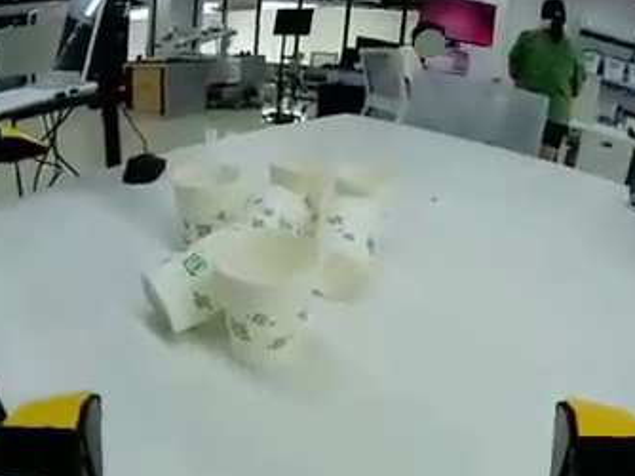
1. Determine whether the cup located at (267, 271) is narrower than 10 centimeters. True or false?
true
2. Can u tell how long the cup located at (267, 271) is
Answer in a sentence.
It's 10.0 centimeters long.
3. Compare the computer mouse with the cup located at (267, 271): which one is closer to the camera? Answer in a sentence.
The nearer one is the cup.
